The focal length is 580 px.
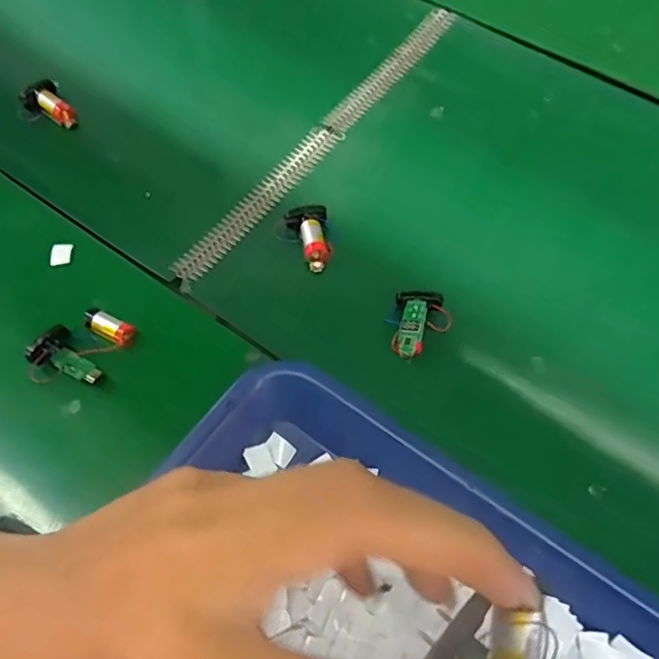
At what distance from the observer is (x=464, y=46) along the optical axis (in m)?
0.57

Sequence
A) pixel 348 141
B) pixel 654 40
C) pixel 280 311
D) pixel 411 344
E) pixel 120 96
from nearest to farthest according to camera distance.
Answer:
pixel 411 344, pixel 280 311, pixel 348 141, pixel 654 40, pixel 120 96

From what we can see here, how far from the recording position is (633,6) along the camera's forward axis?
23.36 inches

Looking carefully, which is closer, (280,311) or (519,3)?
(280,311)

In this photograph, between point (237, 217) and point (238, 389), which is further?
point (237, 217)

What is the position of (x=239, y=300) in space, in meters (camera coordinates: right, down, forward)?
(-0.069, -0.021, 0.439)

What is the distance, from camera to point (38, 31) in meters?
0.81

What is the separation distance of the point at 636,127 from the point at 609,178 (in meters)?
0.04

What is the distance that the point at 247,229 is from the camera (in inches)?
18.55

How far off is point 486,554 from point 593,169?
458mm

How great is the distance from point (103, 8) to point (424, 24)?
1.529 feet

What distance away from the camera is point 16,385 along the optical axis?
1.311ft

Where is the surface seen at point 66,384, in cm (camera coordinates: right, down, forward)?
(-17.8, 3.7, 38.4)

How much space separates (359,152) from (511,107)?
0.476 feet

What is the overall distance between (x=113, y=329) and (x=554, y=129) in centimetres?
40.2

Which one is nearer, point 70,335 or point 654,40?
point 70,335

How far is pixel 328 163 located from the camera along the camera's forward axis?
50.1cm

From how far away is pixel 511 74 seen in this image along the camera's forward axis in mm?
547

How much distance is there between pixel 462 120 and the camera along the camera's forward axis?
0.53 meters

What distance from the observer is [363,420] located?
363 mm

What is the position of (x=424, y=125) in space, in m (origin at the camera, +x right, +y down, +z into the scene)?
(0.083, -0.179, 0.524)

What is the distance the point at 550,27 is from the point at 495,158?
168 millimetres

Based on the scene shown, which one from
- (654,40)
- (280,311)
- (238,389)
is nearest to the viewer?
(238,389)
